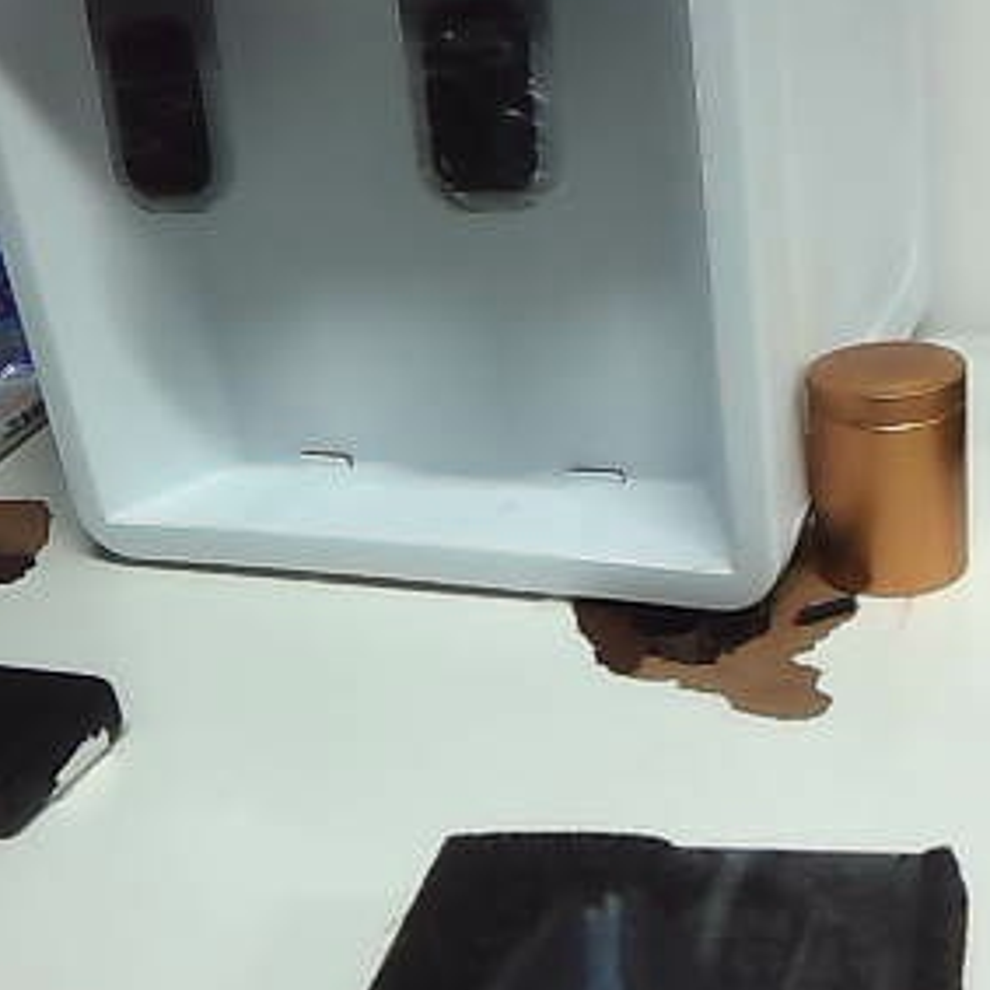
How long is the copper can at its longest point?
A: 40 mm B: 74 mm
B

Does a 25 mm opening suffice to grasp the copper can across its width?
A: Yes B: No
B

